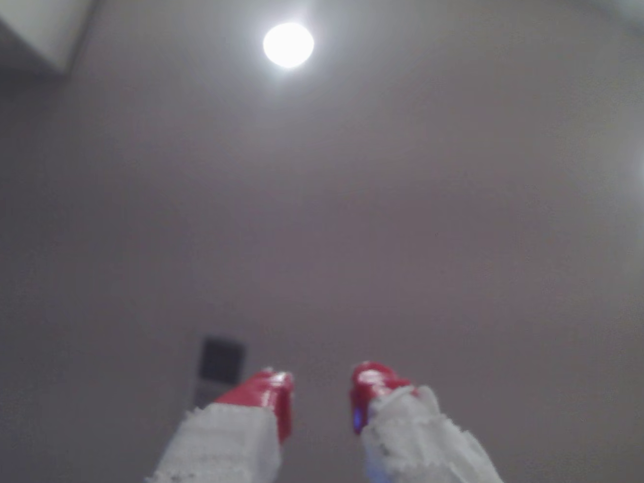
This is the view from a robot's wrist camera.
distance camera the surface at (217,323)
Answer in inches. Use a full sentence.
Relative to the camera, the surface at (217,323) sits at a depth of 63 inches.

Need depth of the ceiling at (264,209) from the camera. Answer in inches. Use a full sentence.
From the lens, the ceiling at (264,209) is about 64 inches away.

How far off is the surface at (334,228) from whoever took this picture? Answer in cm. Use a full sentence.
The surface at (334,228) lies at roughly 164 centimeters from the camera.

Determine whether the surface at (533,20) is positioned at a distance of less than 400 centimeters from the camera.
Yes

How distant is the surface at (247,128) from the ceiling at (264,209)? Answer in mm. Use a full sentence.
The 3D distance between the ceiling at (264,209) and the surface at (247,128) comes to 237 millimeters.

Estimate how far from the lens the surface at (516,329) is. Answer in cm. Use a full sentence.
In this image, the depth of the surface at (516,329) is roughly 164 centimeters.

